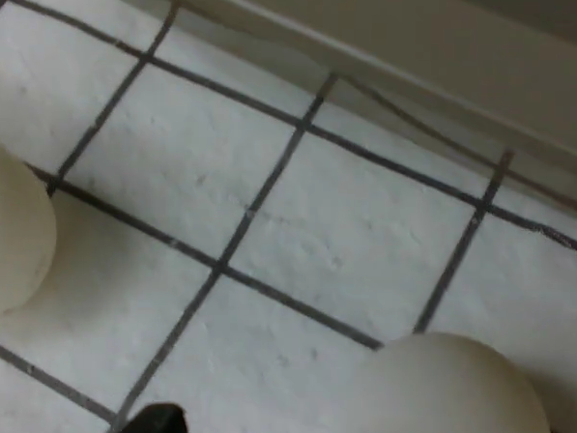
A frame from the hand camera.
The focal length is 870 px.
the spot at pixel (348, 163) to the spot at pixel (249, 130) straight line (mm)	27
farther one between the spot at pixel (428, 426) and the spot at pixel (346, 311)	spot at pixel (346, 311)
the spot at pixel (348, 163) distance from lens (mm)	211
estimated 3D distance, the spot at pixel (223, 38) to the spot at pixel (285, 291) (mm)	63
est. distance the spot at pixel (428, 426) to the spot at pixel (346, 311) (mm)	45
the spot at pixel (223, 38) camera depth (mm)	212
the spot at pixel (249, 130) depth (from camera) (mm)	220
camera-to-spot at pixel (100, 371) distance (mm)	200
